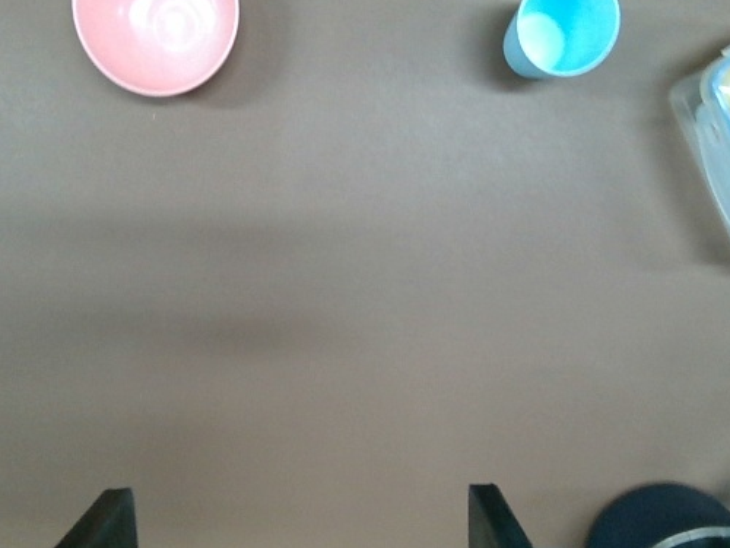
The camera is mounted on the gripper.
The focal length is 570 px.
(1) Camera distance of the spot seen at column 667, row 539?
Solution: 509 millimeters
(2) Range to point column 67, row 449?
Solution: 568 millimeters
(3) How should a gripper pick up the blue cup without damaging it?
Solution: Grip it gently by its sides or rim so that it doesn't get squashed or tipped over.
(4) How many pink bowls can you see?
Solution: One
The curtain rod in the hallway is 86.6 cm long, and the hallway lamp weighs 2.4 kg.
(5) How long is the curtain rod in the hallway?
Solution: The curtain rod in the hallway is 86.6 cm long.
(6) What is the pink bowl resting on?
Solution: A plain greyish-brown surface
